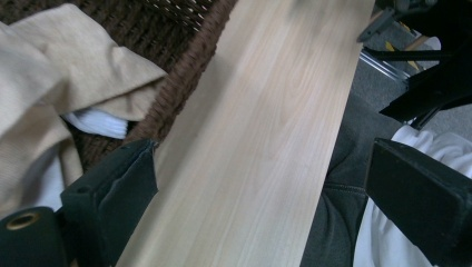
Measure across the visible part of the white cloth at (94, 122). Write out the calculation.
Physical size ≈ 2.0 cm
Edge pixels: (92, 134), (98, 110)
Size in pixels = √((98 - 92)² + (134 - 110)²) = 25 px
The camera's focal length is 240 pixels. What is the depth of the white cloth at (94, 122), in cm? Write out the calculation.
Depth = focal length · physical size / size in pixels = 240 · 2.0 / 25 = 19.2 cm
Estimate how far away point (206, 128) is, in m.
0.240
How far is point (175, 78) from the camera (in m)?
0.121
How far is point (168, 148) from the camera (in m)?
0.223
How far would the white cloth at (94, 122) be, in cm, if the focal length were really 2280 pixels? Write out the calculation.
Depth = focal length · physical size / size in pixels = 2280 · 2.0 / 25 = 182.4 cm
